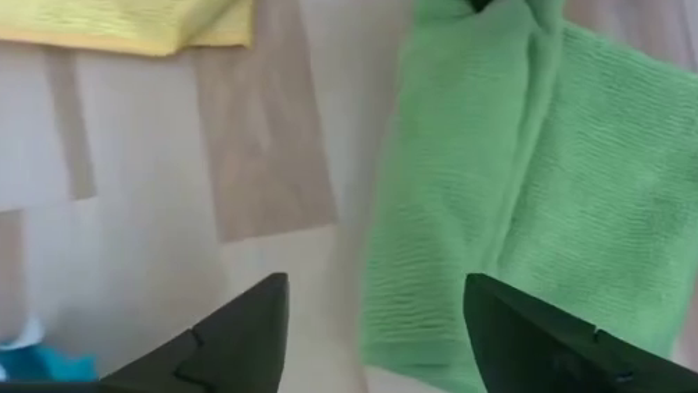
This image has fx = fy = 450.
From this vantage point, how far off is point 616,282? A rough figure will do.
8 inches
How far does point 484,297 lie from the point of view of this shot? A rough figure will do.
4 inches
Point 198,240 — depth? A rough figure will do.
7 inches
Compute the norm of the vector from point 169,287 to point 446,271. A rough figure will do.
4 inches
